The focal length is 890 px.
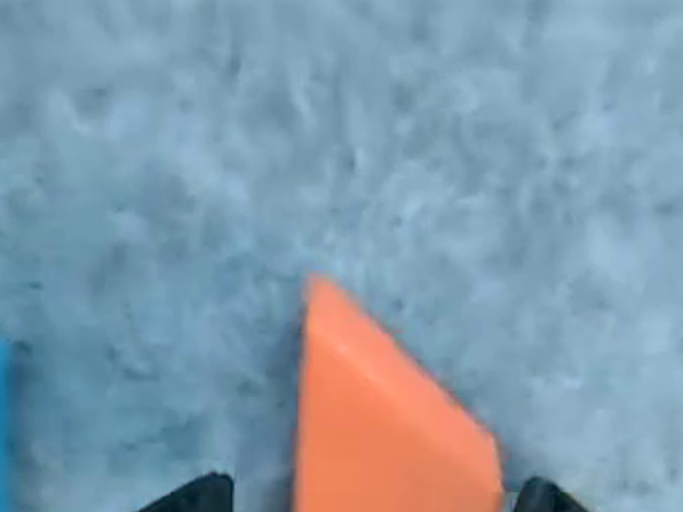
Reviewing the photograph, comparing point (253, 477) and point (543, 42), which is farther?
point (253, 477)

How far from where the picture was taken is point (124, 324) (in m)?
0.108

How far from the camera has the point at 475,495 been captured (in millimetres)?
113

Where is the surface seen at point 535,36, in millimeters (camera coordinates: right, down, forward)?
(20, -23, 98)

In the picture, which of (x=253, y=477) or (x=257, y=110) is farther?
(x=253, y=477)

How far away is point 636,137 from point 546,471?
47 millimetres

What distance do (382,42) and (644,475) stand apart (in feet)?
0.229

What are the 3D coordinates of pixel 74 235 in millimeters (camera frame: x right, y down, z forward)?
(-31, -2, 103)

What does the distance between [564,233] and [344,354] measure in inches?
1.15

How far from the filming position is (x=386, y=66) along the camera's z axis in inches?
3.86

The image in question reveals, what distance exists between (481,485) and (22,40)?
0.245 ft

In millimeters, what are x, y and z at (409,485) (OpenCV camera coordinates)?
(9, 29, 112)

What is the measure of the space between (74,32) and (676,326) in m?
0.078

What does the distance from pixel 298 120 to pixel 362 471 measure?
0.044 metres

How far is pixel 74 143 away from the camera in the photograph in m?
0.099

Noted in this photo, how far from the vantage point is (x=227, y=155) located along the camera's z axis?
0.101m

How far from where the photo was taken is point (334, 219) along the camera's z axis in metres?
0.104

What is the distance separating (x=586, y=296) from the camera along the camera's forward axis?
110mm

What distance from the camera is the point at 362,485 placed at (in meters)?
0.111

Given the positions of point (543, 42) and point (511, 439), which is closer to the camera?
point (543, 42)

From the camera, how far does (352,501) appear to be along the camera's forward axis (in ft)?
0.369
